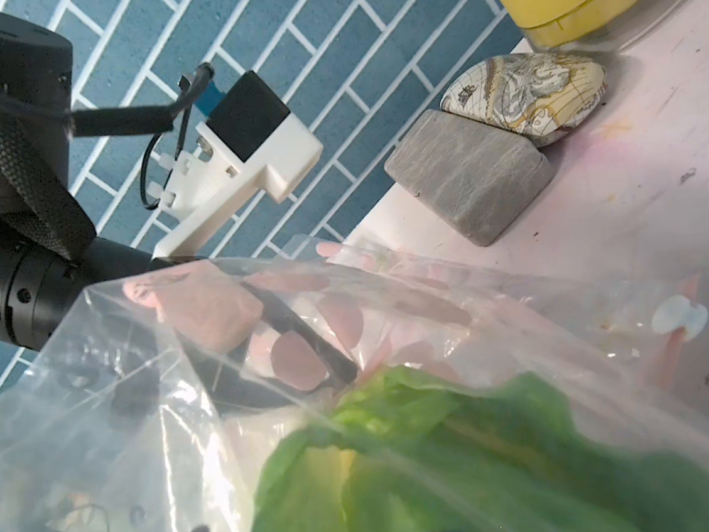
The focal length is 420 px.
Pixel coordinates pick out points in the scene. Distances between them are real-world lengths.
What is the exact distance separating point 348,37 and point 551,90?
24.6 cm

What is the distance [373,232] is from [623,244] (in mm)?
247

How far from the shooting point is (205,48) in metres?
0.436

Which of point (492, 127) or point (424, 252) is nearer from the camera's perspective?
point (492, 127)

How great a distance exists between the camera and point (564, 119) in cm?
29.2

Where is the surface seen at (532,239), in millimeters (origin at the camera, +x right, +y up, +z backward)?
(111, 14, -284)

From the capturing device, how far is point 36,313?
0.158m

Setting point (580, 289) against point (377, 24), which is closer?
point (580, 289)

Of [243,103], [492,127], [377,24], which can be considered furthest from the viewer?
[377,24]

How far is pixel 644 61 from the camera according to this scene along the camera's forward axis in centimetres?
29.8

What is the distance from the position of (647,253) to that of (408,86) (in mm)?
342

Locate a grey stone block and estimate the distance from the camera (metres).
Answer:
(466,174), 0.315 metres

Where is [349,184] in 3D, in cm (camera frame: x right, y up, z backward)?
(-0.9, 9.2, -53.4)

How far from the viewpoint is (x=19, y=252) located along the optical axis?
15.9 cm

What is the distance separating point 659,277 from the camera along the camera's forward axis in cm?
21.2

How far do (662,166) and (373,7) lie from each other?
325 millimetres

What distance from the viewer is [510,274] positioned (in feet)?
0.905

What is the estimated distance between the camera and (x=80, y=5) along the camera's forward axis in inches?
15.60

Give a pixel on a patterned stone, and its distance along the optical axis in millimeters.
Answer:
(525, 97), 311 millimeters
